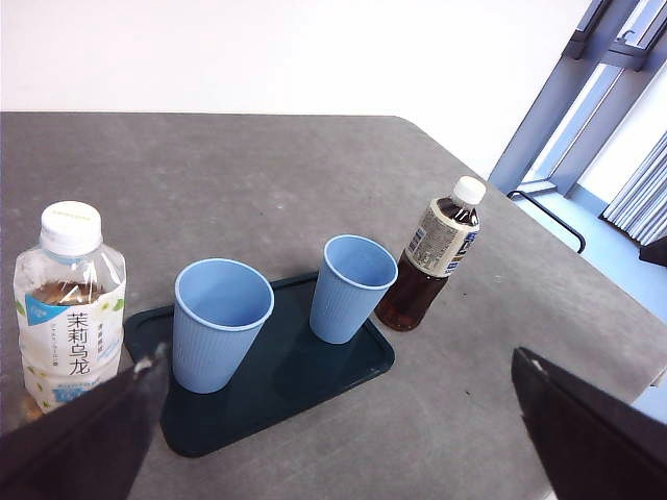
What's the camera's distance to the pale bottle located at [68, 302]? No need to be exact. About 28 centimetres.
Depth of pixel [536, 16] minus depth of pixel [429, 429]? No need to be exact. About 79 centimetres.
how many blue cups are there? there are two blue cups.
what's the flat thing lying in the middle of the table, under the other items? it's a dark rectangular tray with rounded corners.
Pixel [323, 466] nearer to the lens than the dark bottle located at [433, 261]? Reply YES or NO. YES.
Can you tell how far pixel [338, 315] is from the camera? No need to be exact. About 51 centimetres.
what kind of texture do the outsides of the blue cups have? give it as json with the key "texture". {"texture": "fine vertical ridges"}
